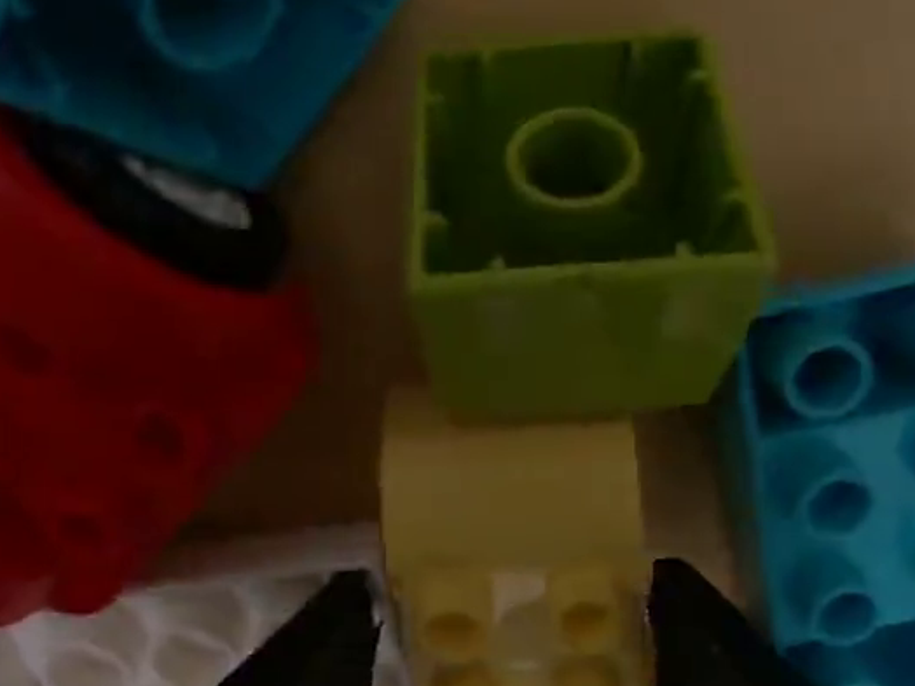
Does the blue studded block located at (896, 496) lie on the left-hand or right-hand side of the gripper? right
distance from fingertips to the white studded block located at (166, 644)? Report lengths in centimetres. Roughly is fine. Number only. 5
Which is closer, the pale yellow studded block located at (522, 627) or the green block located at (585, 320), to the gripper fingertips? pale yellow studded block
